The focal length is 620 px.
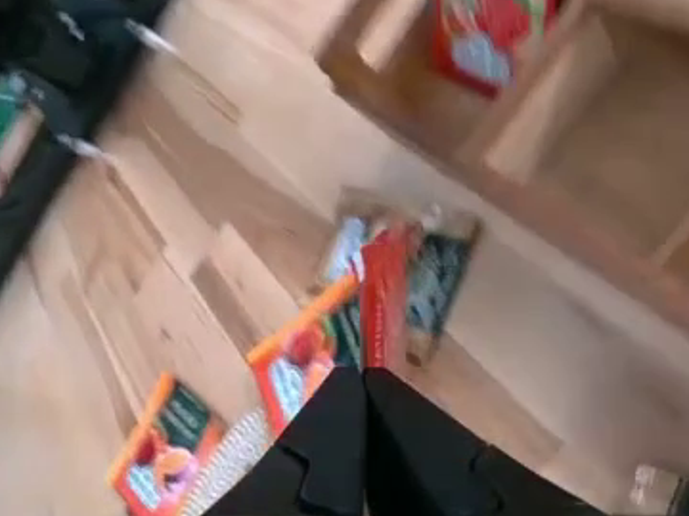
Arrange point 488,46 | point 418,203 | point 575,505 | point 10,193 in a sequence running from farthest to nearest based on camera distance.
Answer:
point 10,193, point 418,203, point 488,46, point 575,505

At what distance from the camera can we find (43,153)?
53.0cm

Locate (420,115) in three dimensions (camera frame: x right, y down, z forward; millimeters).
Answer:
(35, -66, 296)

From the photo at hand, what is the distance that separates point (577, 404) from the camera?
22.3 centimetres

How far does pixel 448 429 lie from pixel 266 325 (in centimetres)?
25.8

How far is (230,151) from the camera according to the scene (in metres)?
0.396

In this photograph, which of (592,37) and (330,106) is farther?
(330,106)

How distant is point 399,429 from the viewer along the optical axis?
0.079 meters

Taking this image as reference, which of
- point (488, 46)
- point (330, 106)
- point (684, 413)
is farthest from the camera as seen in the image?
point (330, 106)

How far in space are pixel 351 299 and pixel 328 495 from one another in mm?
230

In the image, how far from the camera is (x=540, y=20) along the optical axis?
0.232 m

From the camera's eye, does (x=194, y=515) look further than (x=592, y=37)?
Yes

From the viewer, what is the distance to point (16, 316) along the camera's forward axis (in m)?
0.522

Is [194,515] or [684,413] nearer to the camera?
[684,413]

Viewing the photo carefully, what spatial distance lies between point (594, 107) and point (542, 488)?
0.677 feet

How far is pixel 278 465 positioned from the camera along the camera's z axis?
0.221ft

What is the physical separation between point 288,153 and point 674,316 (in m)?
0.231

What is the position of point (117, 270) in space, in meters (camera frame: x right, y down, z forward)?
(-0.165, 0.009, 0.441)

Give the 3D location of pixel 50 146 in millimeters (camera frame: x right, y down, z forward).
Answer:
(-254, -97, 525)

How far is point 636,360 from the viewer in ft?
0.709

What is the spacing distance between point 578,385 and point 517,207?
68mm

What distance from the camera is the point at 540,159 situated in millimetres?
247

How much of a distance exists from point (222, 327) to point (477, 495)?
30.3 cm
